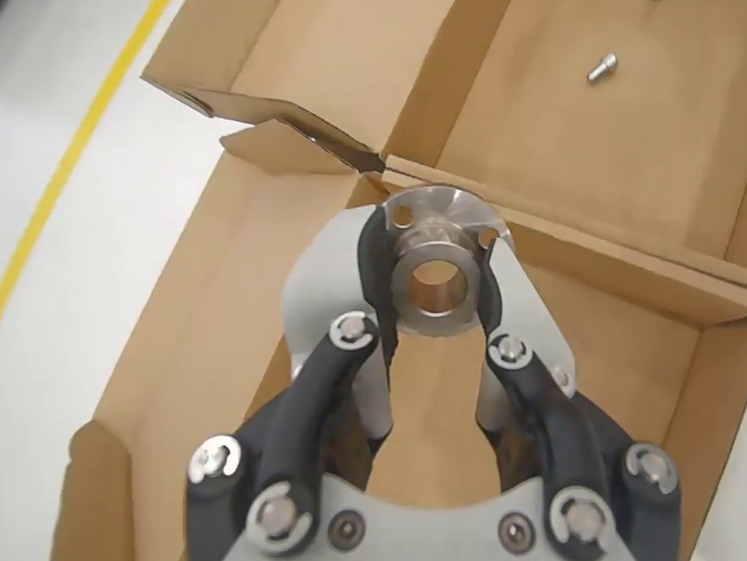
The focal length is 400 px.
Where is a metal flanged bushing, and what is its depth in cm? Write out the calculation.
Location: (440, 228)
Edge pixels: (445, 185), (457, 333)
Size in pixels = √((457 − 445)² + (333 − 185)²) = 148 px
Actual size ≈ 4.9 cm
Distance from the camera = focal length × actual size ÷ size in pixels = 400 × 4.9 ÷ 148 = 13.2 cm
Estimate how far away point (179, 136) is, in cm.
129.0
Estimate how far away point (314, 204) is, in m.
0.27
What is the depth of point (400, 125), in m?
0.25
